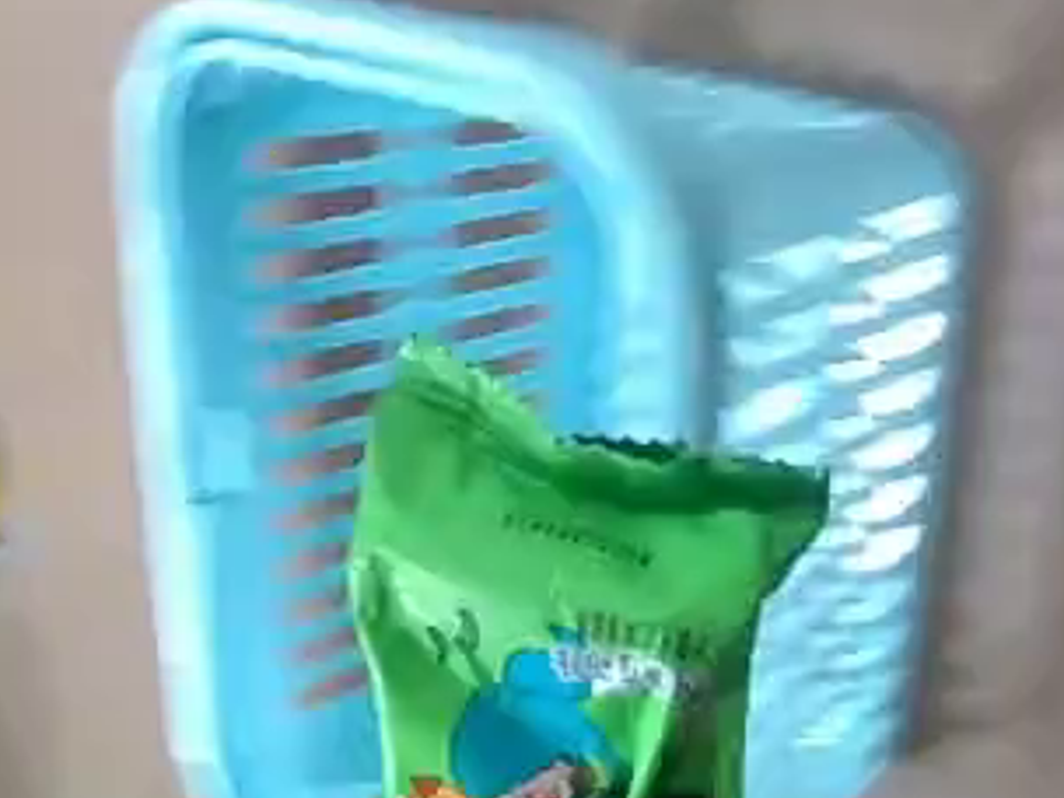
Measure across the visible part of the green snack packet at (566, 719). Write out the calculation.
Real size ≈ 4.4 cm
Endpoints: (373, 674), (741, 760)
Size in the image = √((741 - 373)² + (760 - 674)²) = 378 px
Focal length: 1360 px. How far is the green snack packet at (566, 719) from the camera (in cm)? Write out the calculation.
Depth = focal length · real size / size in the image = 1360 · 4.4 / 378 = 15.8 cm
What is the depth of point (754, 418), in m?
0.343
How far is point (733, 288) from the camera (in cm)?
29.6
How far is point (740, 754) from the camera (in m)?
0.153
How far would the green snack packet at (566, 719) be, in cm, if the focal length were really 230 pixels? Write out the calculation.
Depth = focal length · real size / size in the image = 230 · 4.4 / 378 = 2.7 cm
